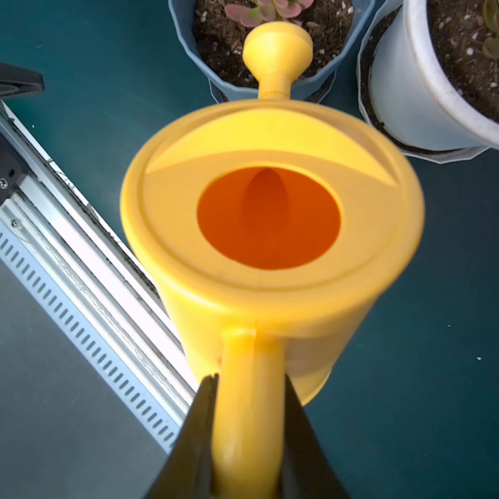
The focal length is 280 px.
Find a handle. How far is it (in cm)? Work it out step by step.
Location: (245, 389)
Endpoints: (214, 412), (284, 414)
Span in the image = √((284 - 214)² + (414 - 412)²) = 70 px
Real span ≈ 1.4 cm
Distance = focal length · real span / span in the image = 280 · 1.4 / 70 = 5.6 cm
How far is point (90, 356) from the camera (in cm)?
38.1
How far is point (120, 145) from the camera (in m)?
0.345
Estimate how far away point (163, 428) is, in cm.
37.7
